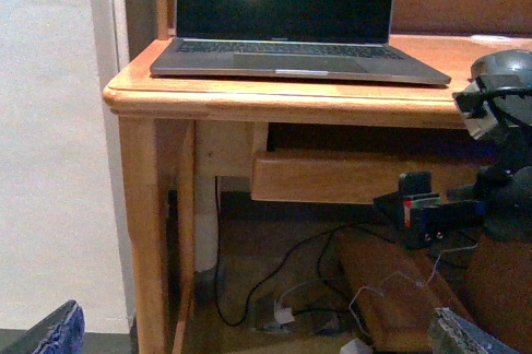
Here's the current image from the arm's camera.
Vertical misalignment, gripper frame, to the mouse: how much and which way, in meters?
Up 0.005 metres
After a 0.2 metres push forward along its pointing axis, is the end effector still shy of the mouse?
Yes
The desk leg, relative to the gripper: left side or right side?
Left
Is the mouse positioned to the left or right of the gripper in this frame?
Right
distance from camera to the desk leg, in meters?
0.464 metres
